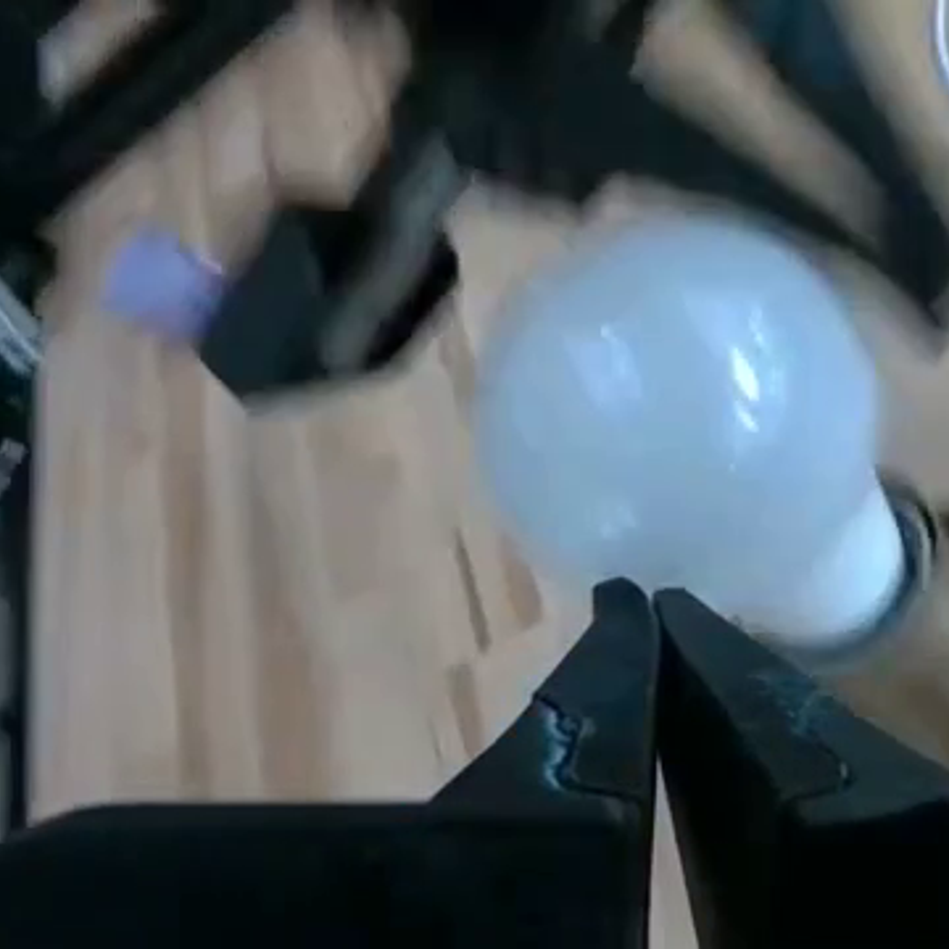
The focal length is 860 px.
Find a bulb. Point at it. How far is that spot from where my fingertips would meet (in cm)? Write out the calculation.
Where the fingertips would meet: pixel (658, 625), depth ≈ 10.9 cm
Bulb: pixel (673, 370), depth ≈ 11.5 cm
Forward = object depth - fingertip depth = 11.5 - 10.9 = 0.6 cm
Right of the fingertips ≈ 0.3 cm
Down from the fingertips ≈ -3.3 cm
Straight-line distance = sqrt(forward^2 + right^2 + down^2) = sqrt(0.6^2 + 0.3^2 + (-3.3)^2) = 3.4 cm
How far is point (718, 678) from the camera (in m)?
0.08
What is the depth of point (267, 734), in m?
0.33
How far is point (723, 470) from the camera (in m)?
0.12
